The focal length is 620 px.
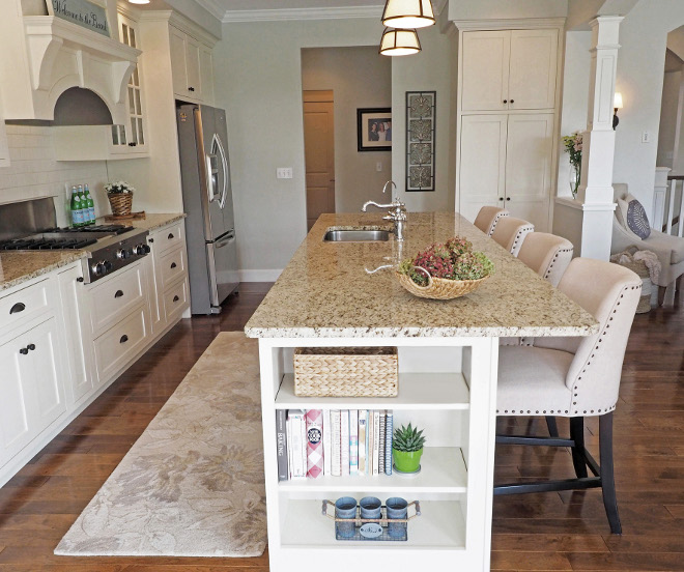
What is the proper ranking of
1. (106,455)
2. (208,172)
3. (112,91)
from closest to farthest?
(106,455) → (112,91) → (208,172)

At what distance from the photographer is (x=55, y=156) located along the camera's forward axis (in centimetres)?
409

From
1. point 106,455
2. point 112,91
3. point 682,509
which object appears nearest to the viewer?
point 682,509

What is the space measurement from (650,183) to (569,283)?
4304 millimetres

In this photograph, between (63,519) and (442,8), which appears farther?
(442,8)

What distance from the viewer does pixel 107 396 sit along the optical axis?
3.57 metres

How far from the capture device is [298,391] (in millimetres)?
1834

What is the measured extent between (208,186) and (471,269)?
361 cm

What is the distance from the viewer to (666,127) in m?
8.63

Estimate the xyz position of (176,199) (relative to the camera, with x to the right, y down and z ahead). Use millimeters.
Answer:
(-1364, -714, 5074)

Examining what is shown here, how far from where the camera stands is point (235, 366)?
399 cm

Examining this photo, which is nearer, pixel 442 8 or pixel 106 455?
pixel 106 455

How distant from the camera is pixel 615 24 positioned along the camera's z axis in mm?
4543

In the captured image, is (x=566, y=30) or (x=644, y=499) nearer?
(x=644, y=499)

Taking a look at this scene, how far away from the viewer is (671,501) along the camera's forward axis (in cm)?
241

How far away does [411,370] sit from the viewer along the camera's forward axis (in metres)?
2.03

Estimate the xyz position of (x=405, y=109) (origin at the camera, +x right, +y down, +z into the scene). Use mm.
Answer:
(640, -1774, 6176)

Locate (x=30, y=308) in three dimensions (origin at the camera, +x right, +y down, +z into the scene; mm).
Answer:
(-1403, 100, 2771)

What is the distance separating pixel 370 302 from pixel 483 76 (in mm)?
4088

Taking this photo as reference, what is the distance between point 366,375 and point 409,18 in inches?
63.8

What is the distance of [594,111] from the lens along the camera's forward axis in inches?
183

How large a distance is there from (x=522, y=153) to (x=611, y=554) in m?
4.09

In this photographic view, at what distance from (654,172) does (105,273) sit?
5084 mm
